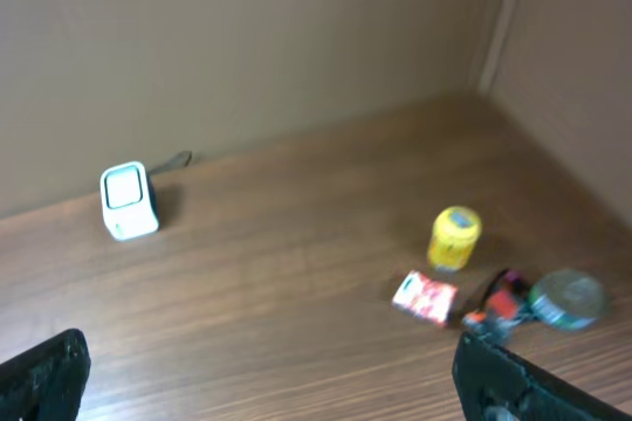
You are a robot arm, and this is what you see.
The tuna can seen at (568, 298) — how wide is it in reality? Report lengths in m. In reality, the tuna can seen at (568, 298) is 0.085 meters wide.
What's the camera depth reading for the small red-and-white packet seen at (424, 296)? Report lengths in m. The small red-and-white packet seen at (424, 296) is at a depth of 0.531 meters.
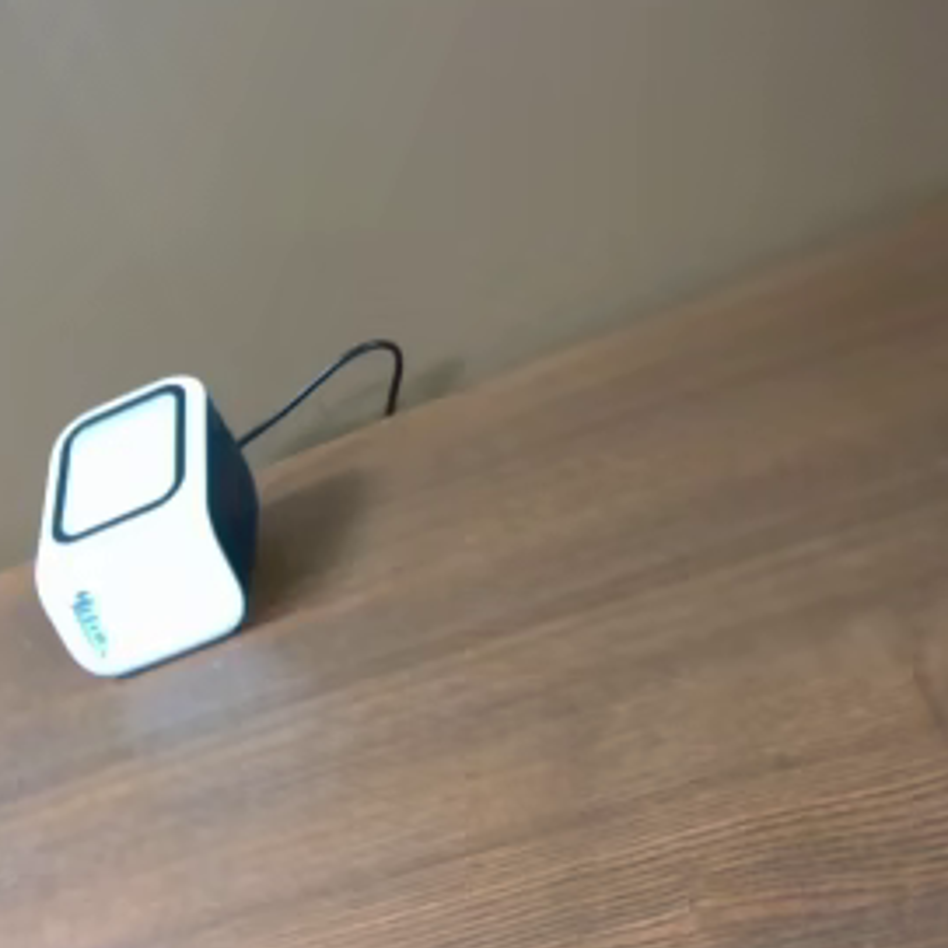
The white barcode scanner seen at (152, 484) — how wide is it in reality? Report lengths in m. In reality, the white barcode scanner seen at (152, 484) is 0.109 meters wide.
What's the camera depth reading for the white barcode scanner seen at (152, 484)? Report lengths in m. The white barcode scanner seen at (152, 484) is at a depth of 0.521 meters.
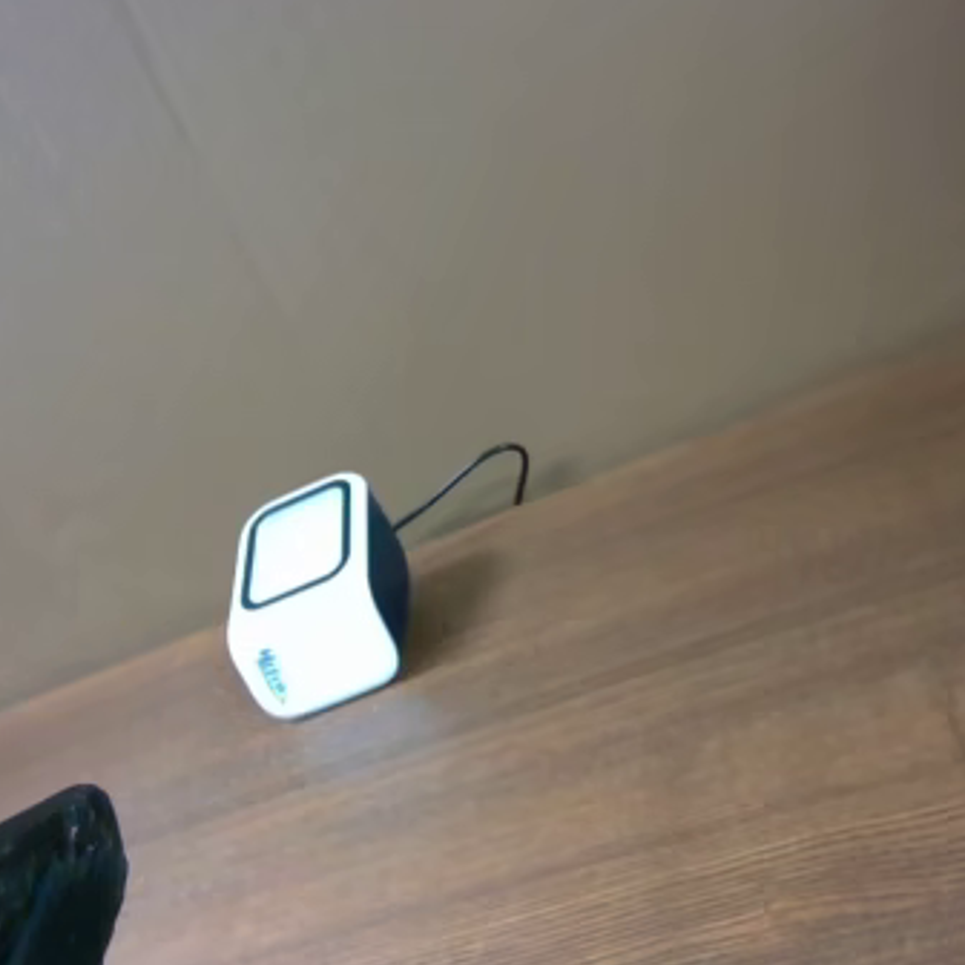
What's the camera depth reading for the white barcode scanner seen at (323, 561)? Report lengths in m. The white barcode scanner seen at (323, 561) is at a depth of 0.521 meters.
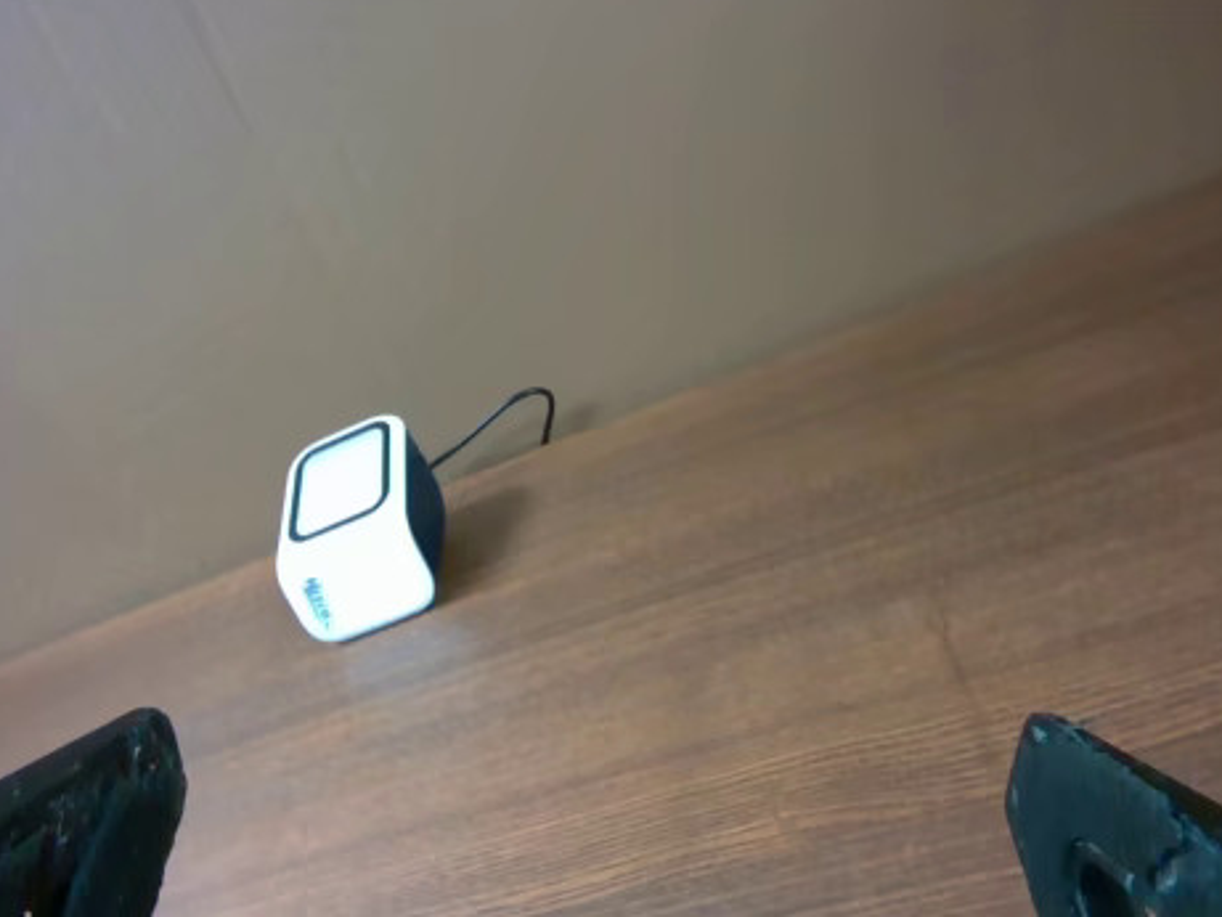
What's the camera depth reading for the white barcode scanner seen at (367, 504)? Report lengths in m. The white barcode scanner seen at (367, 504) is at a depth of 0.514 meters.
